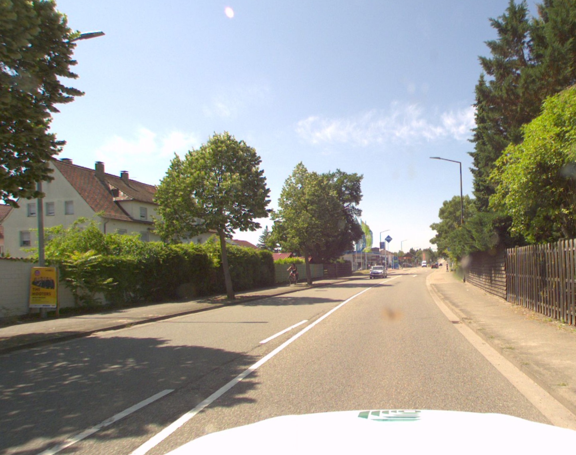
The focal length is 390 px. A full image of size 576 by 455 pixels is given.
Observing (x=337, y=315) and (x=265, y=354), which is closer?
(x=265, y=354)

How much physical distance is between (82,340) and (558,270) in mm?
10351

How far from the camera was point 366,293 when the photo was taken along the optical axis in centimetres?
2029

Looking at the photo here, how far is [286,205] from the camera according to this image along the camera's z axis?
3128 centimetres

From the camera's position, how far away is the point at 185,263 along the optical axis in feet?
65.9

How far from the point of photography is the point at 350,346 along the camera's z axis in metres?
6.95

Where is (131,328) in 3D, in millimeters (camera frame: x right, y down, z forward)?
(-3670, 2487, 10602)

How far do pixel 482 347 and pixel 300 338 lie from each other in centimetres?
362

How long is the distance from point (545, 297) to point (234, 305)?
1120cm

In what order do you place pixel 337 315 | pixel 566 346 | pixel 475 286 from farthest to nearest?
pixel 475 286 > pixel 337 315 > pixel 566 346

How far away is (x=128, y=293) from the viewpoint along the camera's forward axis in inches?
703

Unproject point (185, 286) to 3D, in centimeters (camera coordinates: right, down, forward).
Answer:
(-463, 286, 2021)

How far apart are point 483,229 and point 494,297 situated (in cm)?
289

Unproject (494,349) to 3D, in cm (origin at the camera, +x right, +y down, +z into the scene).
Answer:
(351, 205, 587)

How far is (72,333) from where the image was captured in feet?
32.6

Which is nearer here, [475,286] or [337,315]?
[337,315]

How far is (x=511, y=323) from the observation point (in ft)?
25.5

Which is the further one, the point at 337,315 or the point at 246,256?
the point at 246,256

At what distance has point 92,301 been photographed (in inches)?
610

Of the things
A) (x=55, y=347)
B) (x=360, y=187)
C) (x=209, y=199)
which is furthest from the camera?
(x=360, y=187)

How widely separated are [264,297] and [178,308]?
5419 millimetres

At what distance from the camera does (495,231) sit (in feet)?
40.3

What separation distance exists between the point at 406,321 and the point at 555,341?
4168 mm
